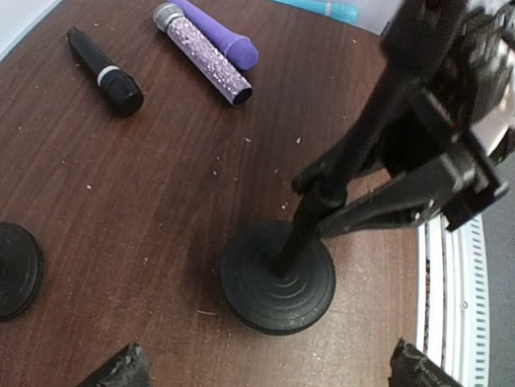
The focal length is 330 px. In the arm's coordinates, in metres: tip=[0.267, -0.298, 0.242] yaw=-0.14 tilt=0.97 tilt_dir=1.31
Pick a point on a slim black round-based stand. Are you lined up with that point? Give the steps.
Slim black round-based stand: pixel (3, 262)
Where the gripper would land if lowered straight down: (228, 368)
Gap right in the picture ≈ -0.247 m
Gap up in the picture ≈ 0.069 m
Picture right, in the arm's axes = (cos(yaw), sin(yaw)) = (cos(-0.14), sin(-0.14)) = (0.990, -0.140)
Picture up, in the arm's axes = (-sin(yaw), cos(yaw)) = (0.140, 0.990)
Move = gap right × picture right + gap up × picture up = -0.247 × (0.990, -0.140) + 0.069 × (0.140, 0.990) = (-0.235, 0.103) m
Target = tip + move = (0.267, -0.298) + (-0.235, 0.103) = (0.032, -0.195) m
Distance to move = √((-0.235)² + 0.103²) = 0.257 m
Lined up (within 0.02 m)? 0.257 ≥ 0.02, so no
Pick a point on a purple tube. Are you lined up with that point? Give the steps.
Purple tube: pixel (235, 45)
Where the gripper would land if lowered straight down: (228, 368)
Gap right in the picture ≈ -0.024 m (measured parallel to the ground, though from here the point appears right of the landing spot)
Gap up in the picture ≈ 0.412 m
Picture right, in the arm's axes = (cos(yaw), sin(yaw)) = (cos(-0.14), sin(-0.14)) = (0.990, -0.140)
Picture up, in the arm's axes = (-sin(yaw), cos(yaw)) = (0.140, 0.990)
Move = gap right × picture right + gap up × picture up = -0.024 × (0.990, -0.140) + 0.412 × (0.140, 0.990) = (0.034, 0.411) m
Target = tip + move = (0.267, -0.298) + (0.034, 0.411) = (0.301, 0.113) m
Distance to move = √(0.034² + 0.411²) = 0.412 m
Lined up (within 0.02 m)? 0.412 ≥ 0.02, so no
